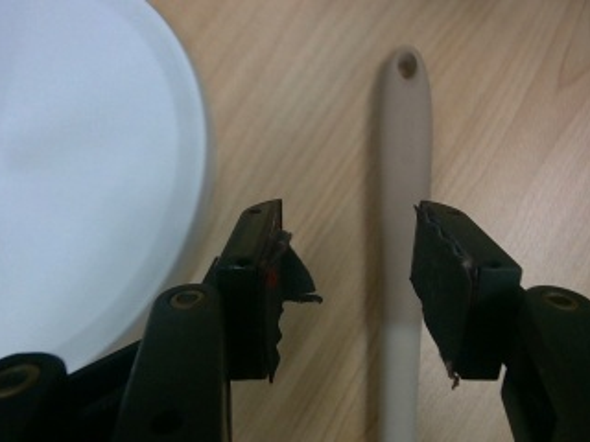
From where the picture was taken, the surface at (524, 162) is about seventeen centimetres away.
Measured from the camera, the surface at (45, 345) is seventeen centimetres away.
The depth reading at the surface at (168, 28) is nineteen centimetres.
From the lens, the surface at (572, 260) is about sixteen centimetres away.
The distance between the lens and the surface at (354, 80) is eighteen centimetres.
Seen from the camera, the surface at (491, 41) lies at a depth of eighteen centimetres.
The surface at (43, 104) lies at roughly eighteen centimetres from the camera.
